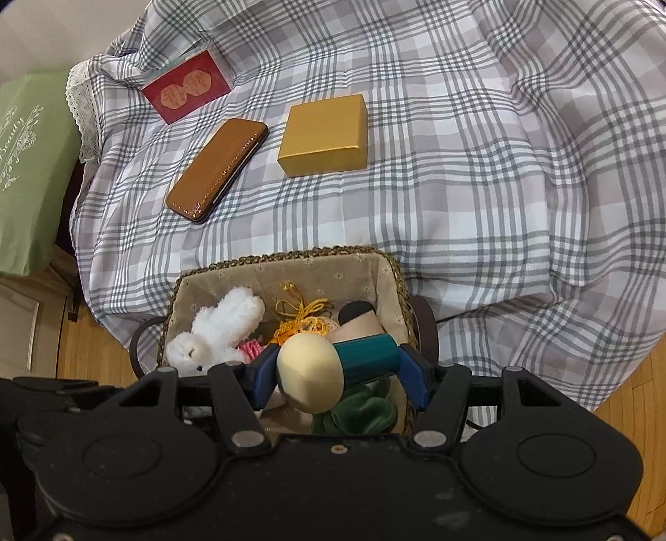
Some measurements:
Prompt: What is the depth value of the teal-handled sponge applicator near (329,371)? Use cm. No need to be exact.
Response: 12 centimeters.

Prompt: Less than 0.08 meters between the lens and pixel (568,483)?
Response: Yes.

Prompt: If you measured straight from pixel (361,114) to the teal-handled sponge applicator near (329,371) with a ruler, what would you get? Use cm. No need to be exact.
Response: 27 centimeters.

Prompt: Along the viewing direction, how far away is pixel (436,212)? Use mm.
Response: 257 millimeters.

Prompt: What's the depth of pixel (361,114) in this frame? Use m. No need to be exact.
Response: 0.29 meters.

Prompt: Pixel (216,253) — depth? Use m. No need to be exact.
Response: 0.31 meters.

